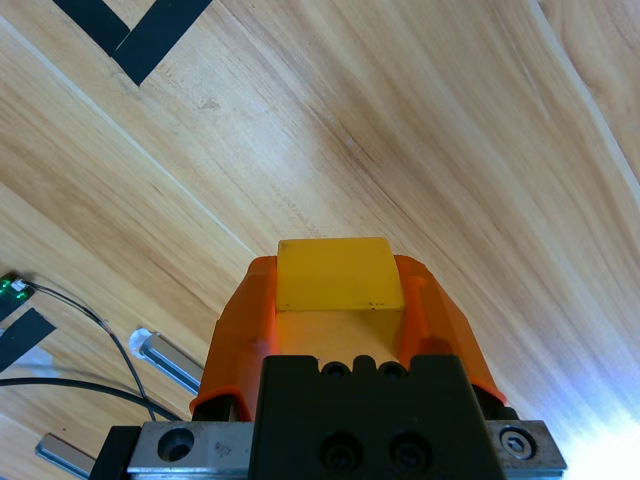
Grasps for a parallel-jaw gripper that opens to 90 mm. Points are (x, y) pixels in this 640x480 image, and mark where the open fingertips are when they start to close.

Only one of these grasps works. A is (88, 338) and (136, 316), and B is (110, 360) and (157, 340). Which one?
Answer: A

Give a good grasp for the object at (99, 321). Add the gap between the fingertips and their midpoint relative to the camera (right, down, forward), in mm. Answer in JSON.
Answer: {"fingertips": [[77, 329], [125, 306]], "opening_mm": 52, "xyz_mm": [-173, 55, 308]}

